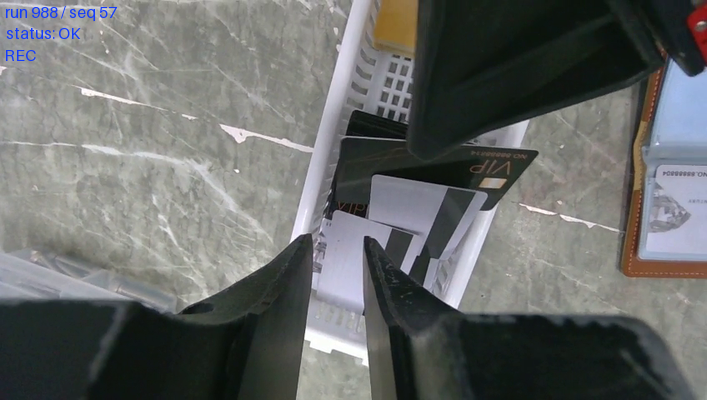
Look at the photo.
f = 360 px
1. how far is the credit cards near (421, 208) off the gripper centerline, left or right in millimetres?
The side-to-side move that centers the gripper on the credit cards near (421, 208) is 42mm to the right.
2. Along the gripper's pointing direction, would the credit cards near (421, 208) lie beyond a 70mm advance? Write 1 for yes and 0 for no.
0
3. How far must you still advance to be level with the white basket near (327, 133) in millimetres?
The along-axis distance from the fingertips to the white basket near (327, 133) works out to 78mm.
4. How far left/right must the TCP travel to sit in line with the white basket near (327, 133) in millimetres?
Centering the tool tip on the white basket near (327, 133) calls for a sideways translation of 9mm to the left.
